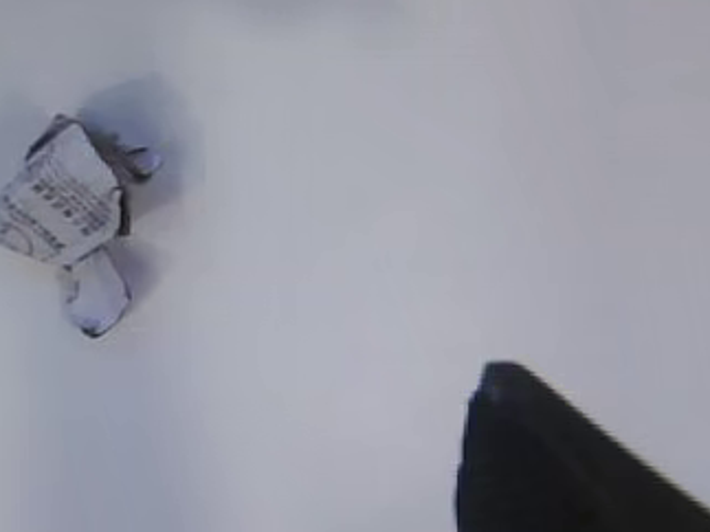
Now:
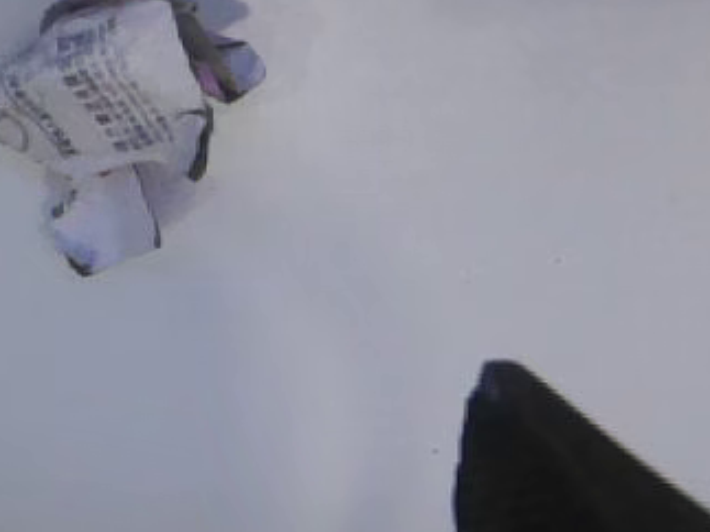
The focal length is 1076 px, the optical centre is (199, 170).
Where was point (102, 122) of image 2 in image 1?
[68, 215]
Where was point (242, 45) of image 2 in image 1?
[145, 149]
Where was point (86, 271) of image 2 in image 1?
[94, 333]
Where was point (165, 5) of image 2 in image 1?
[78, 126]
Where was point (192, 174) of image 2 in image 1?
[121, 230]
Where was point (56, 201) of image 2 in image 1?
[67, 293]
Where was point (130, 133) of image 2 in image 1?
[87, 219]
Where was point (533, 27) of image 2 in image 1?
[344, 96]
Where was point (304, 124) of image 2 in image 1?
[215, 199]
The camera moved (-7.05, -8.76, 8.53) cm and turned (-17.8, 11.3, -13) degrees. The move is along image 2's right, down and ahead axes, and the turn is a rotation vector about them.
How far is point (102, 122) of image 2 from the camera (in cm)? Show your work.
Same point in image 1: (68, 215)
Lens distortion: small
Without the rotation = (68, 215) rotated by (17.8, -11.3, 13) degrees = (-133, -191)
Parallax in y = -191 - 122 = -313 px
Pixels from centre = -191 - 170 = -361 px
Depth = (focal length · move down - pixels from centre · move ahead) / parallax = (1076 · (-8.76) - (-361) · 8.53) / (-313) = (-9425.76 - (-3079.33)) / (-313) = -6346.43 / (-313) = 20.3 cm
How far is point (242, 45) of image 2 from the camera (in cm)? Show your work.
Same point in image 1: (145, 149)
Lens distortion: small
Without the rotation = (145, 149) rotated by (17.8, -11.3, 13) degrees = (-35, -242)
Parallax in y = -242 - 45 = -287 px
Pixels from centre = -242 - 170 = -412 px
Depth = (focal length · move down - pixels from centre · move ahead) / parallax = (1076 · (-8.76) - (-412) · 8.53) / (-287) = (-9425.76 - (-3514.36)) / (-287) = -5911.4 / (-287) = 20.6 cm
